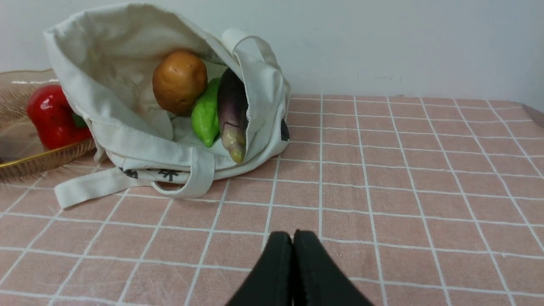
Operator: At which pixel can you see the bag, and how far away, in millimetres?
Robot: (128, 140), 350 mm
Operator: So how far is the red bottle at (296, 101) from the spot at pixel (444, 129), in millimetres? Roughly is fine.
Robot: not visible
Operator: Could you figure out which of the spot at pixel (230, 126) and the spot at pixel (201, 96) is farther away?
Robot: the spot at pixel (201, 96)
